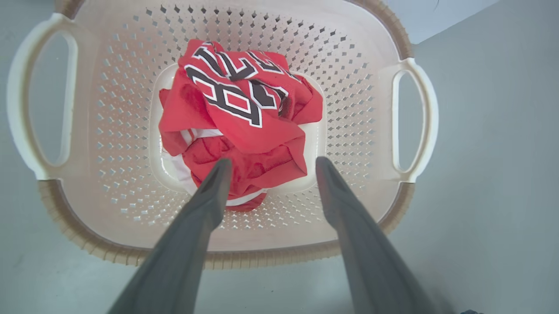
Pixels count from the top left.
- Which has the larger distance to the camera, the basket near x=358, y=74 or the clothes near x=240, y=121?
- I think the basket.
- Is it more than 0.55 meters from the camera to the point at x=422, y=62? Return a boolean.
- false
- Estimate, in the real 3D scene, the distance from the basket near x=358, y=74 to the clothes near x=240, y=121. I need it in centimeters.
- approx 17.0 centimeters
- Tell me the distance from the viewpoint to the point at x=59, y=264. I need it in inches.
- I'd say 11.2 inches.
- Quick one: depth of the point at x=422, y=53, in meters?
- I'd estimate 0.382 meters.
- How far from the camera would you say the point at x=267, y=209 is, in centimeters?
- Roughly 27.5 centimeters.
